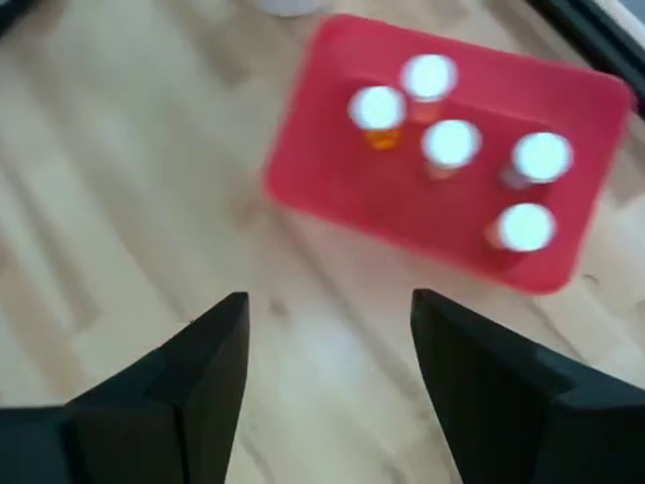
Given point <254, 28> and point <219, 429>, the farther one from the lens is point <254, 28>.
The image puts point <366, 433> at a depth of 0.32 m.
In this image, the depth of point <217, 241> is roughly 0.35 m.
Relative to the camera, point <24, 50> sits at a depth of 0.39 m.
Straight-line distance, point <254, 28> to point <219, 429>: 0.35 m.
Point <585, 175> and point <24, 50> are 0.47 m apart.
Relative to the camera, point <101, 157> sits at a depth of 0.37 m.
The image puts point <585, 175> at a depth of 0.26 m.
